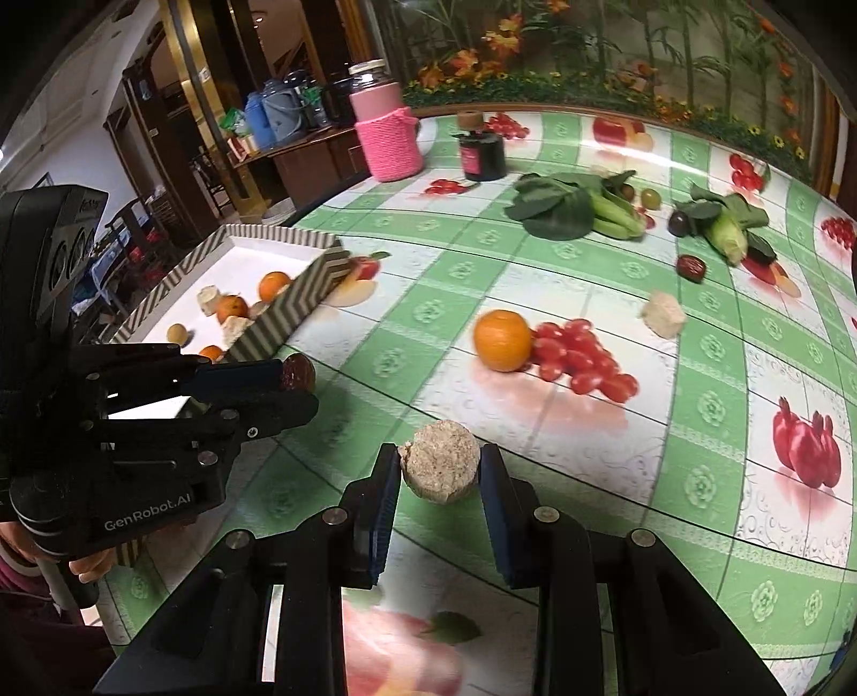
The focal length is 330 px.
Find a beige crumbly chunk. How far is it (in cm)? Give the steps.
Position in the image: (442, 467)
Endpoints: (434, 422), (448, 503)
Size in pixels = sqrt((448 - 434)^2 + (503 - 422)^2) = 82 px
Real size ≈ 3.0 cm
Depth = focal length * real size / size in pixels = 330 * 3.0 / 82 = 12.1 cm
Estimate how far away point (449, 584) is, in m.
0.12
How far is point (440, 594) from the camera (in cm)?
11.7
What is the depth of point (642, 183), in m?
0.32
